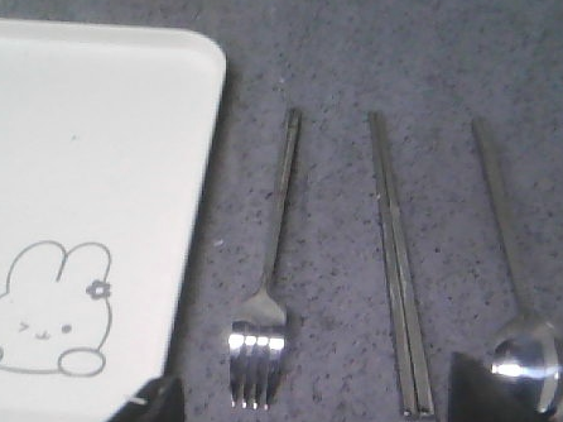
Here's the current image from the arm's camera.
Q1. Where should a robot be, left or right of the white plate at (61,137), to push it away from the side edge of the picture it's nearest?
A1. Left.

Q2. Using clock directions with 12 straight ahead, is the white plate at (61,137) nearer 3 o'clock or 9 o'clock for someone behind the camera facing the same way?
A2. 9 o'clock.

